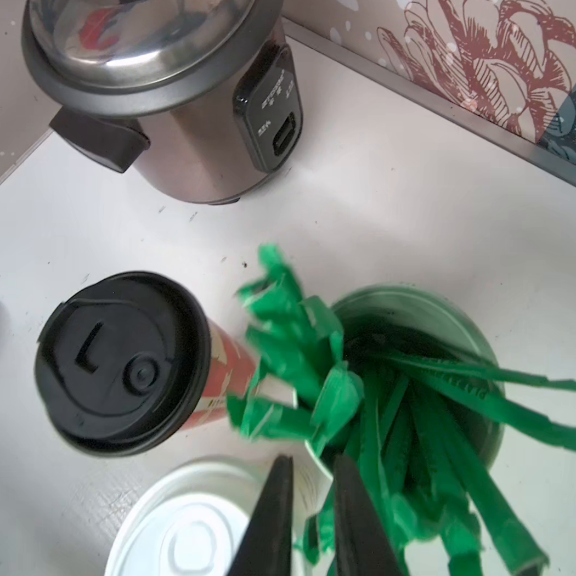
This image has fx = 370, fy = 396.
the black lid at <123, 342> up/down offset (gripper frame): 2.6 centimetres down.
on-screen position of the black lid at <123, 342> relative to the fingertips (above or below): Above.
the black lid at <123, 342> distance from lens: 18.2 centimetres.
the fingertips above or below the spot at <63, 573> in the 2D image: Above.
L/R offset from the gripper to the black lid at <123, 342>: 9.5 centimetres to the left.
